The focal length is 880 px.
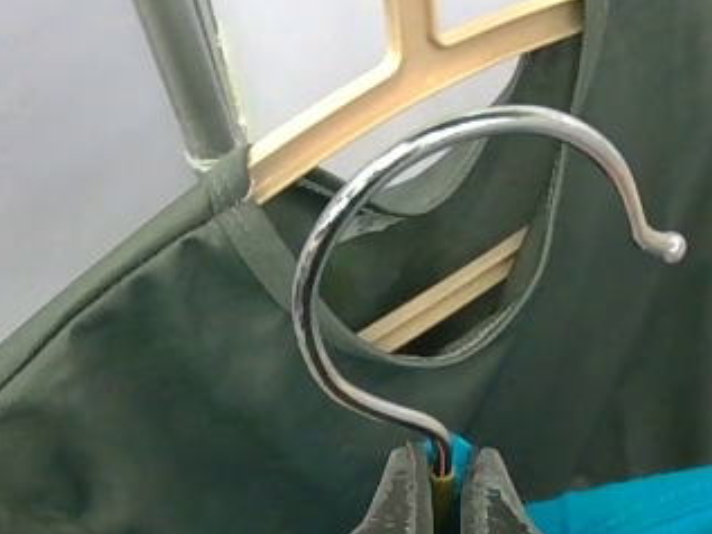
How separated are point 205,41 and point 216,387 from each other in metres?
0.136

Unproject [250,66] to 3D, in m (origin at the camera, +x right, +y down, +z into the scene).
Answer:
(-0.089, -0.173, 0.810)

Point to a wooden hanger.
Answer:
[396, 16]

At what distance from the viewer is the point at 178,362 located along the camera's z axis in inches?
10.87

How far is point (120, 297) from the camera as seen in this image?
0.255m

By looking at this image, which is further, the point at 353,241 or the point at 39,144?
the point at 39,144

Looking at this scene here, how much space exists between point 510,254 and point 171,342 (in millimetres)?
145

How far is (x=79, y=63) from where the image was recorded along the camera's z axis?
0.737 metres

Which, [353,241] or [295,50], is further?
[295,50]

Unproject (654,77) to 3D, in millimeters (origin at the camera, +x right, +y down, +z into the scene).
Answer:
(116, -73, 338)

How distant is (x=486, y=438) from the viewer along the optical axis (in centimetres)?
39.9

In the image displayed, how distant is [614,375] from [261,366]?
0.231 meters

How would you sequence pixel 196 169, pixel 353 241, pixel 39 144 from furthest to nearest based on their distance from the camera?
pixel 39 144, pixel 196 169, pixel 353 241

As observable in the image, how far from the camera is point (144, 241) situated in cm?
25.6

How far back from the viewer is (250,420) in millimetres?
303

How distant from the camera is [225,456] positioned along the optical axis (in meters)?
0.304

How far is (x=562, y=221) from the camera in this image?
0.339 meters

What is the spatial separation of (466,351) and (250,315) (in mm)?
88
